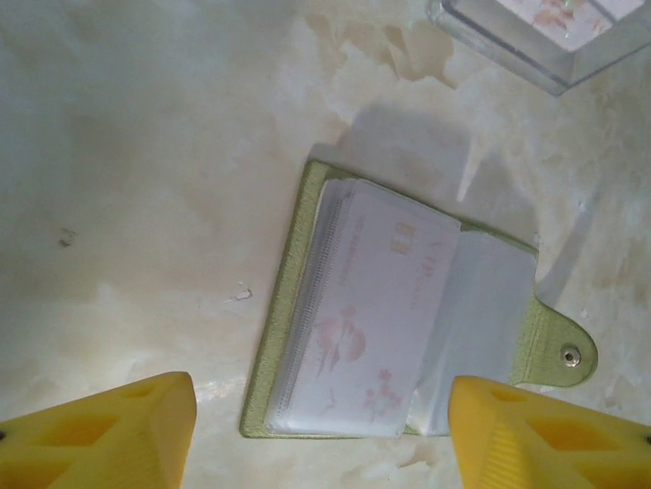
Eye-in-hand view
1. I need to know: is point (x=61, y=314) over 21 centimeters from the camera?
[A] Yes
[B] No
[B]
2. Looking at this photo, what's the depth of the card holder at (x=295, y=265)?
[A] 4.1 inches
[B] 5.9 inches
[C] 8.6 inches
[B]
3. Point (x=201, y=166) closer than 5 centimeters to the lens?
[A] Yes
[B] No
[B]
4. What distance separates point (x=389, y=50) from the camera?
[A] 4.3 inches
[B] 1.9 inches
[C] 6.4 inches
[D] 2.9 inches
[C]
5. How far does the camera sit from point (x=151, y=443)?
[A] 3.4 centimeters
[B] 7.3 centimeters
[B]
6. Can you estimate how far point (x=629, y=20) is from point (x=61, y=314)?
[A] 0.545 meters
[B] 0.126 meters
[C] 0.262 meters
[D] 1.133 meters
[C]
